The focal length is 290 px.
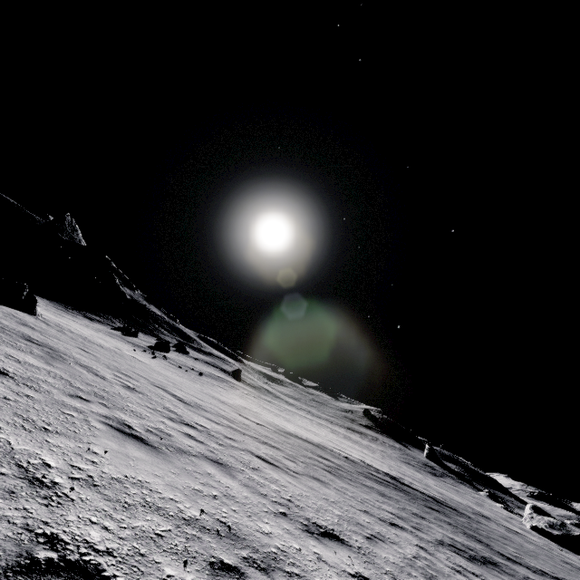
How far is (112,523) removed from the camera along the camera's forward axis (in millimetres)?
2361

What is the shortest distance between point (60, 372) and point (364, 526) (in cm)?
712

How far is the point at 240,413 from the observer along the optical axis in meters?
14.4

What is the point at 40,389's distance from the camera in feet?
15.0

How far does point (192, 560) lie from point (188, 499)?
1.11 metres

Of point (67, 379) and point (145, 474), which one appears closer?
point (145, 474)

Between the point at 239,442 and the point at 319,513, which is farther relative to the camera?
the point at 239,442

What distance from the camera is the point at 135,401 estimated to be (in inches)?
273

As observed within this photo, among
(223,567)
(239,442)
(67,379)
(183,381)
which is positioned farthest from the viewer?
(183,381)

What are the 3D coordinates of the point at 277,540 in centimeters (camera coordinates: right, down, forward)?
(-15, 305, 354)

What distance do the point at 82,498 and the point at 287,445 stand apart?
1045cm

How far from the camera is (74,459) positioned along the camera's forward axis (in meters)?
3.02

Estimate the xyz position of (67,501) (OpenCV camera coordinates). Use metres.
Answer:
(-1.80, 1.71, 2.35)

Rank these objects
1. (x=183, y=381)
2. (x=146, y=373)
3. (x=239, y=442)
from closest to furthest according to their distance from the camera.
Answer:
(x=239, y=442) < (x=146, y=373) < (x=183, y=381)

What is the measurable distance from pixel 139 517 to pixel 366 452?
27.4 meters

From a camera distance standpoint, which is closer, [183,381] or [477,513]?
[183,381]

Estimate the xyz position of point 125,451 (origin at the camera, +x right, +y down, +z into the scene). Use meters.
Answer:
(-2.19, 2.15, 3.86)

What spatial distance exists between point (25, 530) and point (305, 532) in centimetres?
364

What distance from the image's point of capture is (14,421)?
3.16 m

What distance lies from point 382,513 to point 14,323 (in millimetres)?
12400

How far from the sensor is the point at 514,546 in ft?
44.2

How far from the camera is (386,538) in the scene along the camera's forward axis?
5.89m

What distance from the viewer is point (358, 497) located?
340 inches
